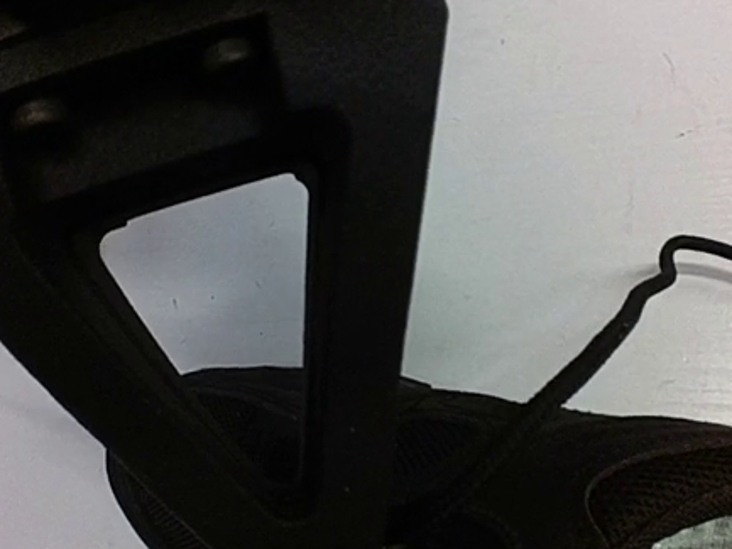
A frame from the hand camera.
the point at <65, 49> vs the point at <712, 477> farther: The point at <712, 477>.
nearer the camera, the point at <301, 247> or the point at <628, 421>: The point at <628, 421>.
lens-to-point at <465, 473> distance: 101 millimeters.
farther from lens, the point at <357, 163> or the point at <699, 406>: The point at <699, 406>.
